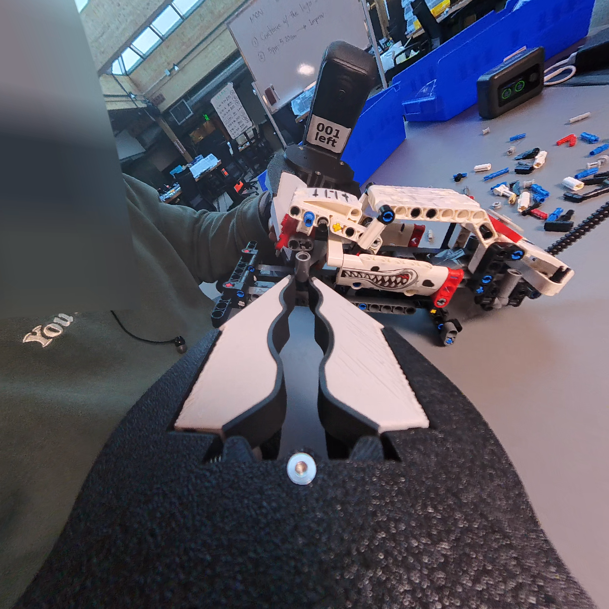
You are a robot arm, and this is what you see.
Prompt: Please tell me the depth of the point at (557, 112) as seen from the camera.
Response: ~33.2 cm

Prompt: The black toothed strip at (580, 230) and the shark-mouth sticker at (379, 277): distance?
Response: ~11.7 cm

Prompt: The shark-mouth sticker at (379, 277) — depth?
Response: ~14.7 cm

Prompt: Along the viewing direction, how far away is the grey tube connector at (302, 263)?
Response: ~13.5 cm

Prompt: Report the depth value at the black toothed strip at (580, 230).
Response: ~14.6 cm

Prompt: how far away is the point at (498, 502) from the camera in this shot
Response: ~5.1 cm

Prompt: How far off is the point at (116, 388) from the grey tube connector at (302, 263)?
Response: ~22.5 cm

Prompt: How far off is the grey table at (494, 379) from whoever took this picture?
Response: ~15.3 cm

